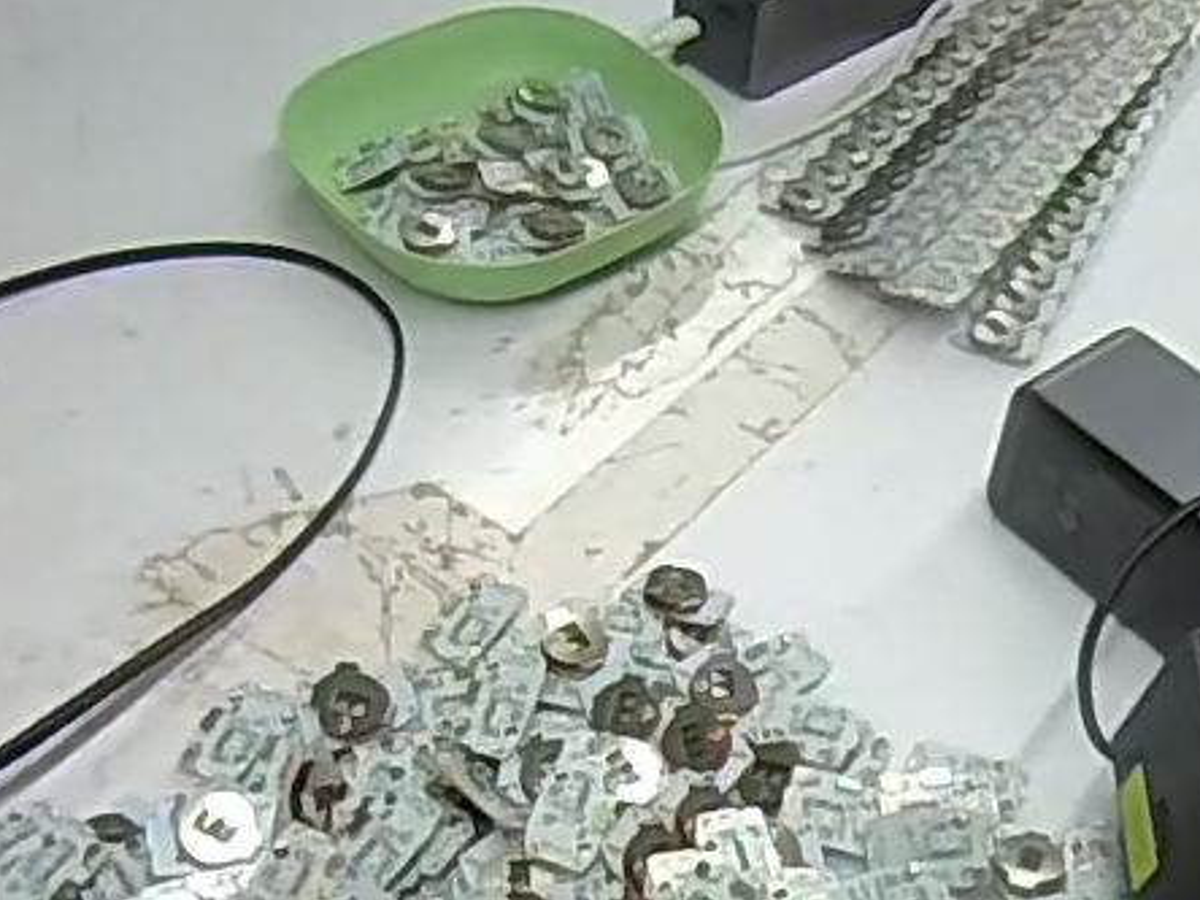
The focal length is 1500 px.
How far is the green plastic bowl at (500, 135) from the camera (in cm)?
55.4
